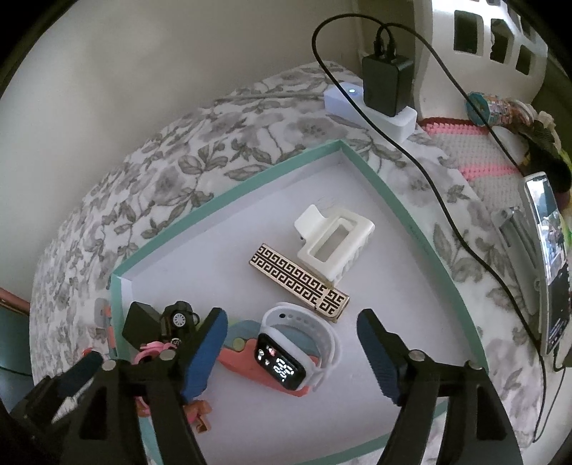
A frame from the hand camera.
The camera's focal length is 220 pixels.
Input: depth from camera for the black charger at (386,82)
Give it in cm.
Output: The black charger at (386,82) sits about 14.7 cm away.
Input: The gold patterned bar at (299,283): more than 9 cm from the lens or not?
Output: Yes.
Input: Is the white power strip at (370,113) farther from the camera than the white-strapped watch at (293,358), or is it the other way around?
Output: The white power strip sits farther back.
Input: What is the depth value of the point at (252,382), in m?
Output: It's roughly 0.147 m from the lens.
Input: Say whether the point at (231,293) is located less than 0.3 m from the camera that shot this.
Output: Yes.
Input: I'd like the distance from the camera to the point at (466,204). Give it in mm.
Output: Maybe 158 mm.
